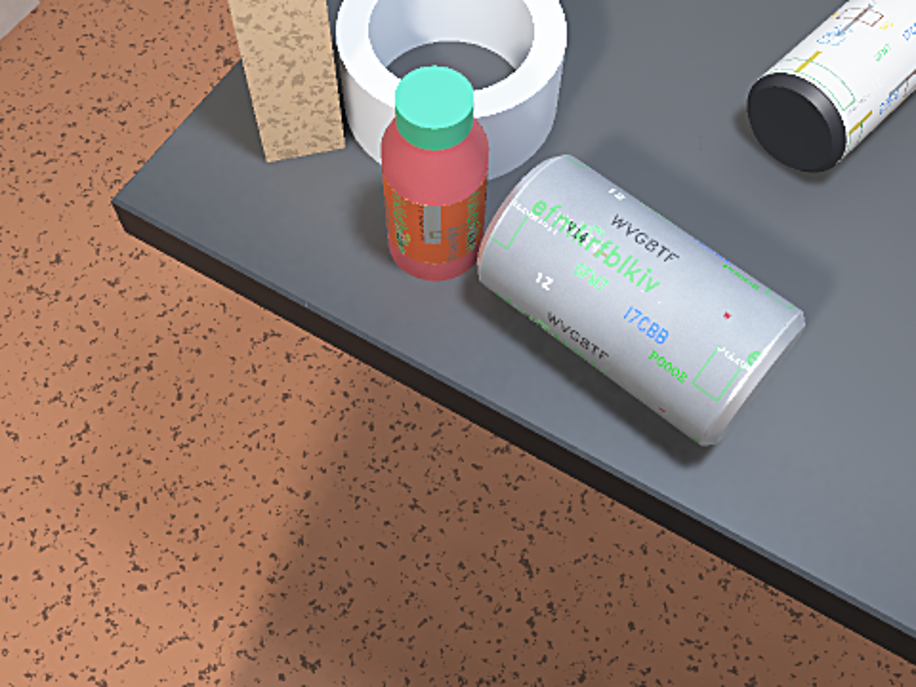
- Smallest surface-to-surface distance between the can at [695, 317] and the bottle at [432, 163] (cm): 1.2 cm
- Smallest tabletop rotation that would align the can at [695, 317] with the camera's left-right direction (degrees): 41°
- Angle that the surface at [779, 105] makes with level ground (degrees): 90°
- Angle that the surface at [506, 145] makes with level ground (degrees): 90°
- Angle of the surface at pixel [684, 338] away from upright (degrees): 56°
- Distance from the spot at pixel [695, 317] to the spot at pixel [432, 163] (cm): 11.6 cm
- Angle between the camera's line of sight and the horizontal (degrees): 63°
